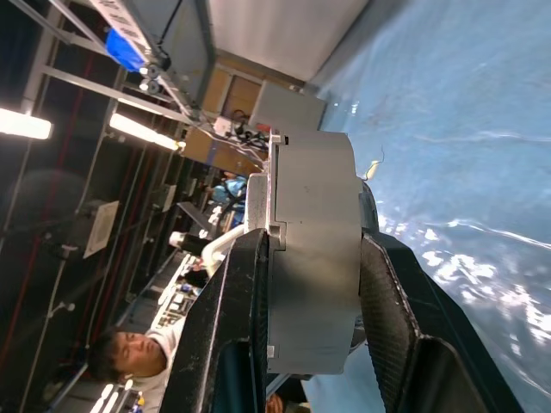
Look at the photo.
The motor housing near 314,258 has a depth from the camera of 0.089 m.
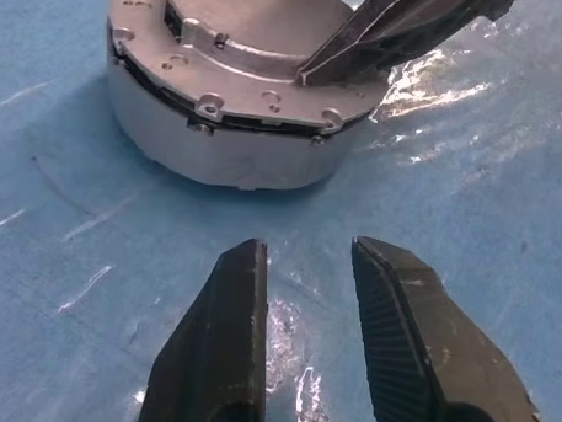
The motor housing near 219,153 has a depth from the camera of 0.139 m.
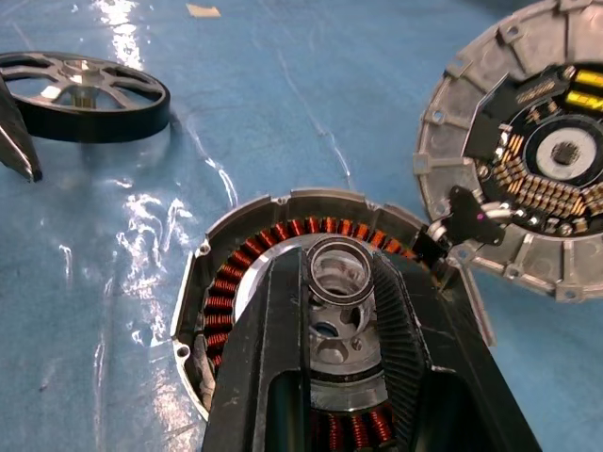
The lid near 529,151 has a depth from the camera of 0.119 m.
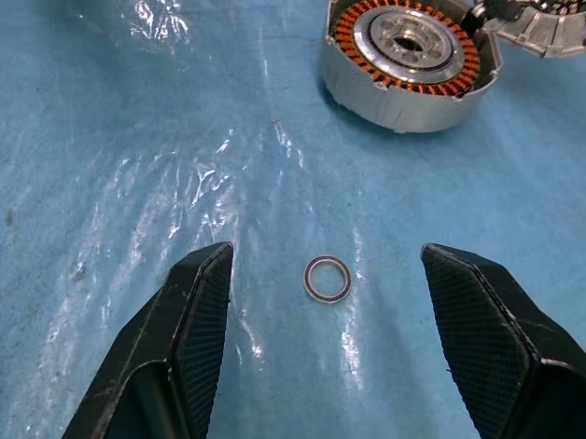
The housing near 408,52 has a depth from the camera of 0.185 m.
